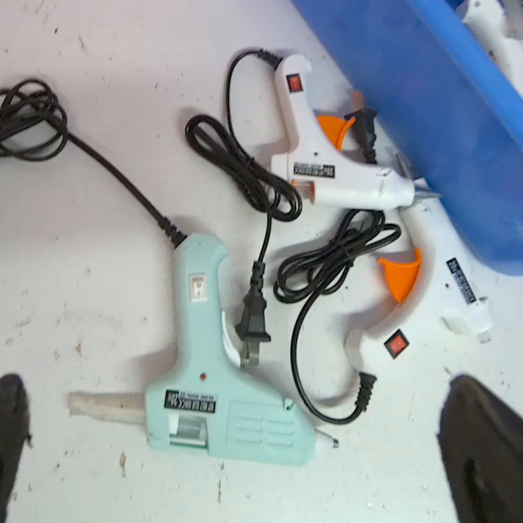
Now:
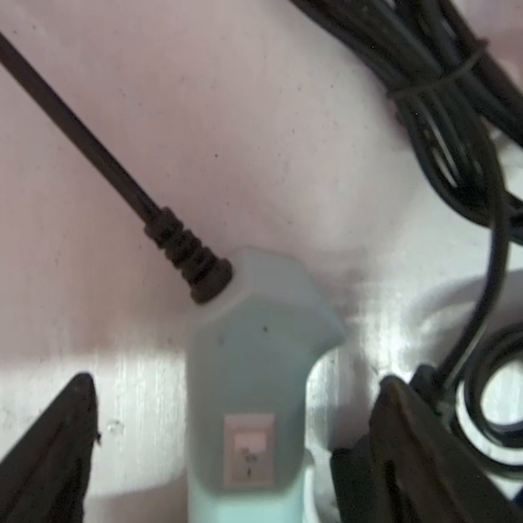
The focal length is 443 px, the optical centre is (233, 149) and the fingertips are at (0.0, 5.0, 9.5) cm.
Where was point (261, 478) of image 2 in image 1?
[202, 295]
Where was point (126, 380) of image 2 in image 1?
[148, 298]
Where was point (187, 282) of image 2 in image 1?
[171, 241]
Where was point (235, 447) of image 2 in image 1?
[192, 285]
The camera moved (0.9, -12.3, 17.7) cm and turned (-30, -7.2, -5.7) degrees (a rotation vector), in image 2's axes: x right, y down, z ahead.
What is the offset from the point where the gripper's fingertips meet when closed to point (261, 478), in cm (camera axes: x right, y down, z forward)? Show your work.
Same point in image 1: (202, 295)
Lens distortion: small
With the camera's turn undone = (202, 295) rotated by (30, 7.2, 5.7) degrees = (257, 56)
Disparity in y = 56 − 478 = -422 px
Pixels from centre = 56 − 149 = -93 px
Depth = (focal length × move down − pixels from centre × move ahead) / disparity = (443 × (-12.3) − (-93) × 17.7) / (-422) = (-5448.9 − (-1646.1)) / (-422) = -3802.8 / (-422) = 9.0 cm
Right of the camera ≈ 0.6 cm
Down from the camera ≈ 6.3 cm
From the fingertips = (right, down, depth) − fingertips = (0.6, 6.3, 9.0) − (0.0, 5.0, 9.5) = (0.6, 1.3, -0.5) cm
If I closed now, would that point be between the fingertips? yes
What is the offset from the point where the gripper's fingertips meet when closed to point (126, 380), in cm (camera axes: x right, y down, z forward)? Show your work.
Same point in image 1: (148, 298)
Lens distortion: small
With the camera's turn undone = (148, 298) rotated by (30, 7.2, 5.7) degrees = (205, 53)
Disparity in y = 53 − 380 = -327 px
Pixels from centre = 53 − 149 = -96 px
Depth = (focal length × move down − pixels from centre × move ahead) / disparity = (443 × (-12.3) − (-96) × 17.7) / (-327) = (-5448.9 − (-1699.2)) / (-327) = -3749.7 / (-327) = 11.5 cm
Right of the camera ≈ -2.8 cm
Down from the camera ≈ 5.6 cm
From the fingertips = (right, down, depth) − fingertips = (-2.8, 5.6, 11.5) − (0.0, 5.0, 9.5) = (-2.8, 0.6, 2.0) cm
If I closed now, would that point be between the fingertips? no
